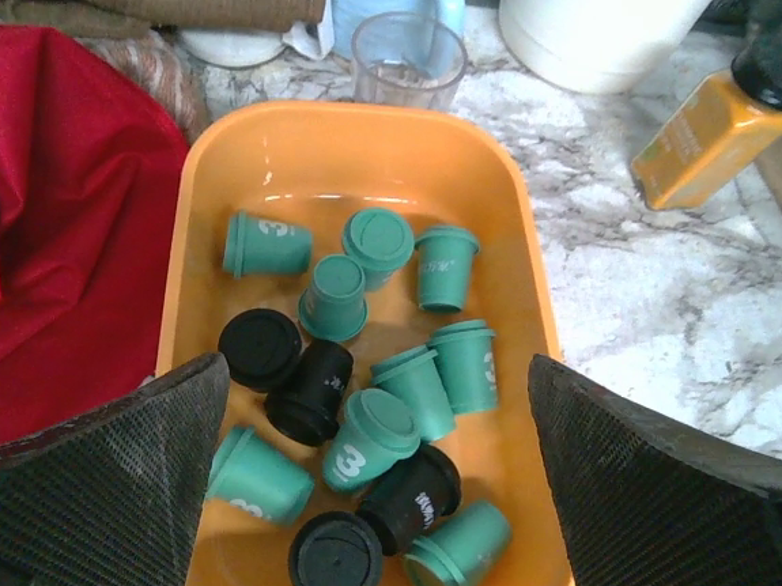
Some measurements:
How far does the red cloth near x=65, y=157 sit from the gripper fingertips? Answer in a sentence.
I estimate 22.0 centimeters.

Could you work out how far sideways the hand has to go to line up with the shallow orange-yellow plastic tray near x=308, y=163? Answer in a sentence.
It's 3.4 centimeters left.

Closer to the jaws, the black cup-shaped coffee capsule near x=416, y=492 or is it the amber bottle? Answer in a sentence.
The black cup-shaped coffee capsule sits closer.

Would moving the gripper 30 centimeters in its pointing direction leave it still before the shallow orange-yellow plastic tray? (yes/no)
No.

